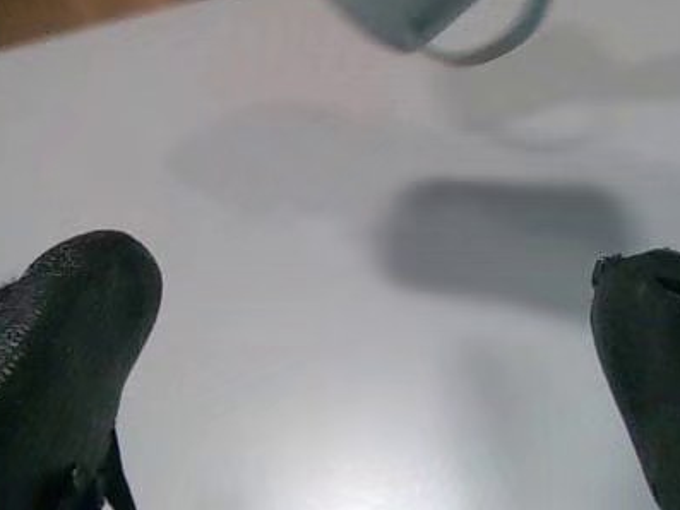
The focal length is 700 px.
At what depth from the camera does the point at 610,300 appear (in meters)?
0.10

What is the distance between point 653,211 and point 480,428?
0.14 m

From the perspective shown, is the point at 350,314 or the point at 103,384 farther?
the point at 350,314

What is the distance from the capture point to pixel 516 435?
0.768ft

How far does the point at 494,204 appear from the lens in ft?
1.06

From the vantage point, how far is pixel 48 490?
2.74 inches

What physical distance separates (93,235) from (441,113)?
1.026ft

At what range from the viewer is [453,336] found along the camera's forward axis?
27.0 centimetres

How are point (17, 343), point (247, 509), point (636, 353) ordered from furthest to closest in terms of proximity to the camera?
point (247, 509)
point (636, 353)
point (17, 343)

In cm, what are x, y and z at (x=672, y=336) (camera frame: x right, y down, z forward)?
(3.9, 0.9, 8.4)

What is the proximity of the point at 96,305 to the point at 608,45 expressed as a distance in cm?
39.4

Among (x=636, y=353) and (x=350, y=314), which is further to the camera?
(x=350, y=314)

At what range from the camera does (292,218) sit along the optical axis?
340 millimetres

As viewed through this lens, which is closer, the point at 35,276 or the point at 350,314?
the point at 35,276

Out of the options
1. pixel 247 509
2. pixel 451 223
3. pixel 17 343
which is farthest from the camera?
pixel 451 223

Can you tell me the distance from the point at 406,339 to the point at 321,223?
85mm

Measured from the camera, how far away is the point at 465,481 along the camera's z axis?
0.741 feet

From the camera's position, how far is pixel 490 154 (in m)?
0.35

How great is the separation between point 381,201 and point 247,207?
68 millimetres

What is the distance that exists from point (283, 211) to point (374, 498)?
0.16 m

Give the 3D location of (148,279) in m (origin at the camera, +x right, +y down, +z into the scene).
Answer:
(-0.027, 0.004, 0.099)

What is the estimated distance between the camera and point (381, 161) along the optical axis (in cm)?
36.2

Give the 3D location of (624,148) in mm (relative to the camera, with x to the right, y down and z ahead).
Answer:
(138, -52, 341)
